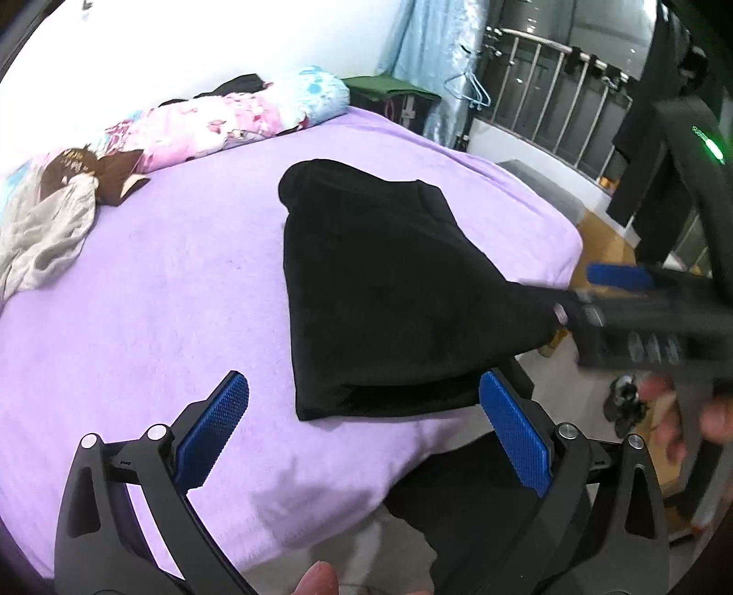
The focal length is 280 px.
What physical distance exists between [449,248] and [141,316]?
1.509 feet

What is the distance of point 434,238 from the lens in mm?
316

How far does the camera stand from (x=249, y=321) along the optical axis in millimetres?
386

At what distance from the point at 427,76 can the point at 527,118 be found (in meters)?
0.584

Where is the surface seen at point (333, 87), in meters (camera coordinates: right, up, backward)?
(-0.130, 0.898, -0.939)

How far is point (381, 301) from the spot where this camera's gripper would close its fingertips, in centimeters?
15.4

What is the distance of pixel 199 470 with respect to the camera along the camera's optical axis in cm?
6.4

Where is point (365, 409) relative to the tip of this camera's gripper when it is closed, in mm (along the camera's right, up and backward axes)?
(2, -87, -168)

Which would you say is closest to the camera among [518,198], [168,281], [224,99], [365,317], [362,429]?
[365,317]

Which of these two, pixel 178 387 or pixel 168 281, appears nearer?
pixel 178 387

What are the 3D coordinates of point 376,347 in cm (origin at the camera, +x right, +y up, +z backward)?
(1.1, -4.2, -25.3)

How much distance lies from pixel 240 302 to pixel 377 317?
0.242 meters

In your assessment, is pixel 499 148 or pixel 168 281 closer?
pixel 168 281

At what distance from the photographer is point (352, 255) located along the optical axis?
1.042 ft

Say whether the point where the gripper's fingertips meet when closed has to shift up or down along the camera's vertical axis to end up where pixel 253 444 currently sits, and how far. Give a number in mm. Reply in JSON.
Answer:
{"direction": "down", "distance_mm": 134}

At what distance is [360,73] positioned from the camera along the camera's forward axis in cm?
130.0

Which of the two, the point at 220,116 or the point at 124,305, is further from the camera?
the point at 220,116

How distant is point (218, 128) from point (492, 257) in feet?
3.122

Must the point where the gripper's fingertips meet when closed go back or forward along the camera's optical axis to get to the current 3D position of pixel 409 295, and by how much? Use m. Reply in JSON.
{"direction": "forward", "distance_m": 0.148}

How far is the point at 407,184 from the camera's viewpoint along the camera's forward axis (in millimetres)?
408

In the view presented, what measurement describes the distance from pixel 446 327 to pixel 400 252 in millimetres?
101

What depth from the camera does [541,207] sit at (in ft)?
2.225

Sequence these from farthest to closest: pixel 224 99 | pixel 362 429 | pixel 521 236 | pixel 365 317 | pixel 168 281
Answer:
pixel 224 99
pixel 521 236
pixel 168 281
pixel 362 429
pixel 365 317

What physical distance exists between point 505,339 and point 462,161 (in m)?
0.769

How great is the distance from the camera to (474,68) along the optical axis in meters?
0.957

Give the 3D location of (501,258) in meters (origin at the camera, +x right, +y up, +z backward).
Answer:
(0.284, 0.086, -0.532)

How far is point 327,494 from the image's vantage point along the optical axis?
11.13 inches
